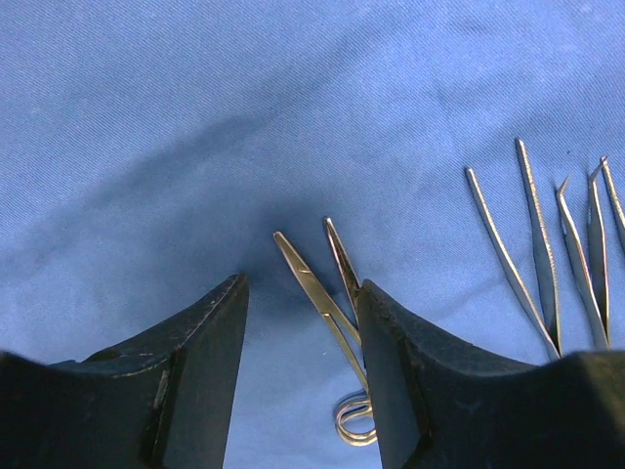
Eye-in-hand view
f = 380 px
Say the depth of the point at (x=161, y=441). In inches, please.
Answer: About 2.6 inches.
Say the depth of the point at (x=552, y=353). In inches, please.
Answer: About 7.4 inches.
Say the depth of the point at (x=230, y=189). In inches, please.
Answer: About 5.2 inches.
